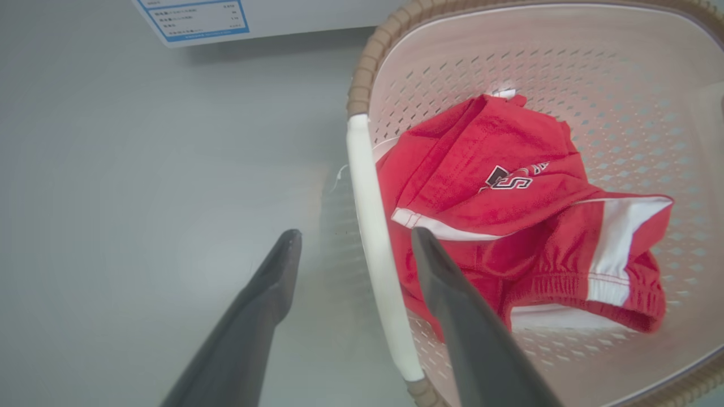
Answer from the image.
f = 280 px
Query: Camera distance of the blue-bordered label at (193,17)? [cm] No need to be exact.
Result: Close to 21 cm.
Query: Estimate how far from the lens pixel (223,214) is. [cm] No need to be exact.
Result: Somewhere near 24 cm.
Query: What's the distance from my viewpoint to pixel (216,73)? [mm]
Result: The depth is 248 mm.
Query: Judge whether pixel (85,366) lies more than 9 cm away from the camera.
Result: yes
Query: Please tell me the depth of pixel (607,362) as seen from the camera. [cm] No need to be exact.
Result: Estimated at 17 cm.
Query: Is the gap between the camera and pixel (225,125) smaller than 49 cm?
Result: yes
